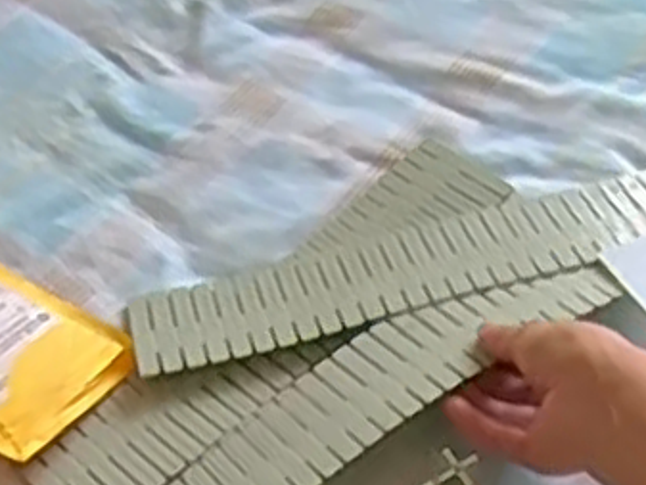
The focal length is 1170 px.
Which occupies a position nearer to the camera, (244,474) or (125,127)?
(244,474)

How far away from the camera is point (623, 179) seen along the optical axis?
697 millimetres

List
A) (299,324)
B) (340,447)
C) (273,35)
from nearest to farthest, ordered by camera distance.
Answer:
1. (340,447)
2. (299,324)
3. (273,35)

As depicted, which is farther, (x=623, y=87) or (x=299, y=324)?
(x=623, y=87)

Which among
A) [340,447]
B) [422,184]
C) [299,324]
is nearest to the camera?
[340,447]

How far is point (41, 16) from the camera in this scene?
78.9 centimetres

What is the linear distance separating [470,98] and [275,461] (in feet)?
0.950

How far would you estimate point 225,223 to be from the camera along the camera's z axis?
0.698 m

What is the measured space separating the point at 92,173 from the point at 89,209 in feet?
0.094

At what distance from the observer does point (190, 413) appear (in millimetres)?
607

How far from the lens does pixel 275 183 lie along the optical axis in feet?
2.337

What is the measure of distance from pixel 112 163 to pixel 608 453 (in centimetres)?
38.0

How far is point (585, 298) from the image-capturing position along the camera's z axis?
613mm

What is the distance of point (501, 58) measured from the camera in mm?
759

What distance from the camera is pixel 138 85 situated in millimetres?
760

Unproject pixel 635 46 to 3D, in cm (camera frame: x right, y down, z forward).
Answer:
(20.4, -12.8, 76.6)

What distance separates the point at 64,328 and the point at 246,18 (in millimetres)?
271

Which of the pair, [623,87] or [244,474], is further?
[623,87]

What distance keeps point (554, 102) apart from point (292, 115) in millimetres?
166

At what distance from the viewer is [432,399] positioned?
570mm

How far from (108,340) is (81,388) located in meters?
0.036

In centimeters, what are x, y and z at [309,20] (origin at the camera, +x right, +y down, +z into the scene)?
(-0.9, -15.0, 79.1)

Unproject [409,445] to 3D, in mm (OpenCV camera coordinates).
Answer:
(42, 98, 566)
